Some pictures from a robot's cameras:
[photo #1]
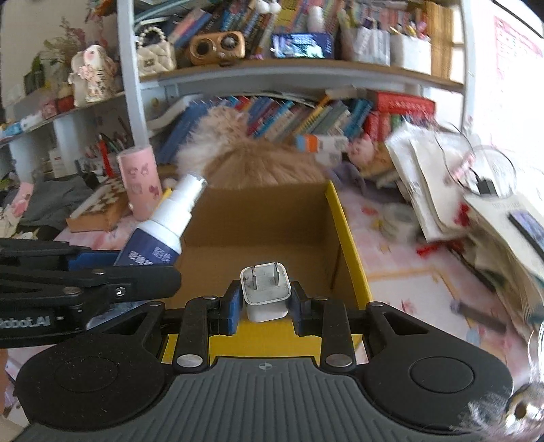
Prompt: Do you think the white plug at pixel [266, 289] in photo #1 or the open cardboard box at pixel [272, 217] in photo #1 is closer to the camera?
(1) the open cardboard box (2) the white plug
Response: 2

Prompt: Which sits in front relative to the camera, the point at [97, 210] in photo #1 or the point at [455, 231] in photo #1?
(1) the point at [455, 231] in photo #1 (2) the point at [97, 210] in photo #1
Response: 1

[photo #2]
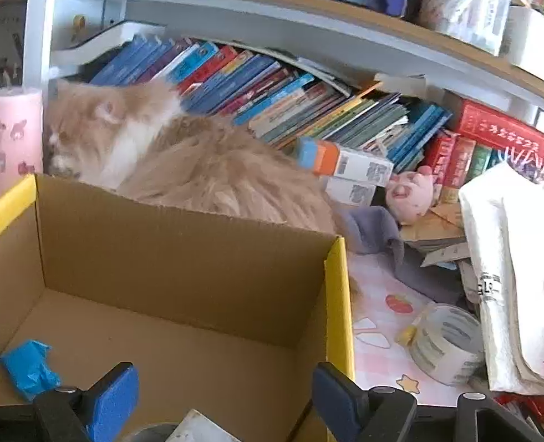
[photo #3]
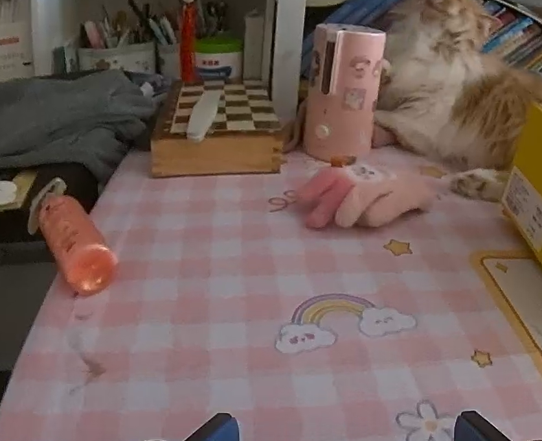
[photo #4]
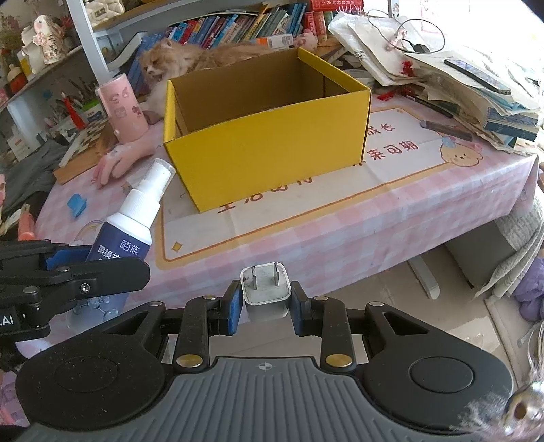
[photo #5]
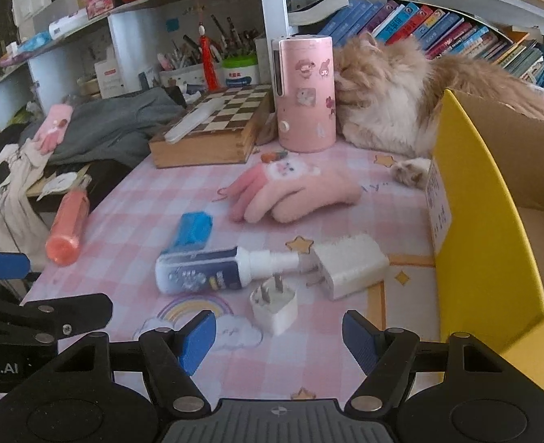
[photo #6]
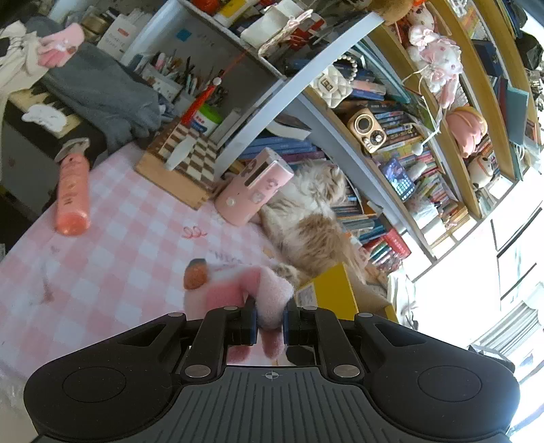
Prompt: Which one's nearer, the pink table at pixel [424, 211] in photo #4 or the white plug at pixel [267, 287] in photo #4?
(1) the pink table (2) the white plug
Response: 2

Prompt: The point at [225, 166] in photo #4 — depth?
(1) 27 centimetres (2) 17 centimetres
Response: 1

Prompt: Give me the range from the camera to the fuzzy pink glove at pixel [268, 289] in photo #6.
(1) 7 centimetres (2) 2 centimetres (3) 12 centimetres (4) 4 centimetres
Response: 3

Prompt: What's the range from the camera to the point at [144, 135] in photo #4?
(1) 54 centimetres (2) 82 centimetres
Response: 1

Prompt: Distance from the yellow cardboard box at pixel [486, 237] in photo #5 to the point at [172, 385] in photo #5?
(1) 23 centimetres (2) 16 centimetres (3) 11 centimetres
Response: 2

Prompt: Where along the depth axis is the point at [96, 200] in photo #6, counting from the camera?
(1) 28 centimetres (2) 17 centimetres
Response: 1

